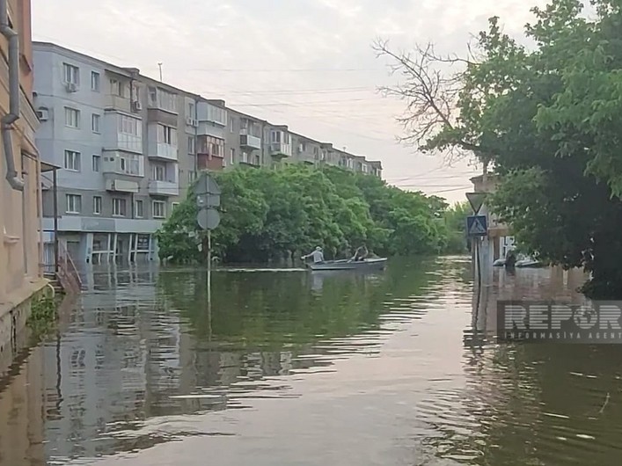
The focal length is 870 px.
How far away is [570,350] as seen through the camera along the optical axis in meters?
12.2

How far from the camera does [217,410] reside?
8.37 m

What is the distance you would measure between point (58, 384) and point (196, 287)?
65.1 feet

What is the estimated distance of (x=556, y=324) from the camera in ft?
49.6

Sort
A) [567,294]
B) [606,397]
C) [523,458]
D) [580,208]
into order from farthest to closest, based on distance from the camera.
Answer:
[567,294] > [580,208] > [606,397] > [523,458]

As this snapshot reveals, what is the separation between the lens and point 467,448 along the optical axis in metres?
6.83

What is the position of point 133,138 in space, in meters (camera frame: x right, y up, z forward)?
(-11.89, 6.33, 58.19)

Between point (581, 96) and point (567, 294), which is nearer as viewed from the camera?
point (581, 96)

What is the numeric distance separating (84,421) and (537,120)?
7661mm

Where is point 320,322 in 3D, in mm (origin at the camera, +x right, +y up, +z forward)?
(189, -1738, 16874)

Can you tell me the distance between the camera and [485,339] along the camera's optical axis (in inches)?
538

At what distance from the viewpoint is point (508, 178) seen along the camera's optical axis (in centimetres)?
2080

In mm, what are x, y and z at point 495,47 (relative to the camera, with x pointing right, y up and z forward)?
(4213, 4223, 19702)

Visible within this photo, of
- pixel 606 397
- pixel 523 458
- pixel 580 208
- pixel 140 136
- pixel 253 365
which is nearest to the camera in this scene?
pixel 523 458

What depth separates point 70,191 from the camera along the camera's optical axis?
177 ft

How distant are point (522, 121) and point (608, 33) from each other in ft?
11.3

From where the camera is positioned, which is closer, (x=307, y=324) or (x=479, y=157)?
(x=307, y=324)

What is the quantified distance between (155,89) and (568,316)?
50.0 meters

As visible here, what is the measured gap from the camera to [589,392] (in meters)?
9.17

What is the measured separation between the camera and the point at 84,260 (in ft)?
180

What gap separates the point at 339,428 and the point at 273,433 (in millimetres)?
593

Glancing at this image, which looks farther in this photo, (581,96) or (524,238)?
(524,238)

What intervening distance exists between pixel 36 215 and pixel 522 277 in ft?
77.3
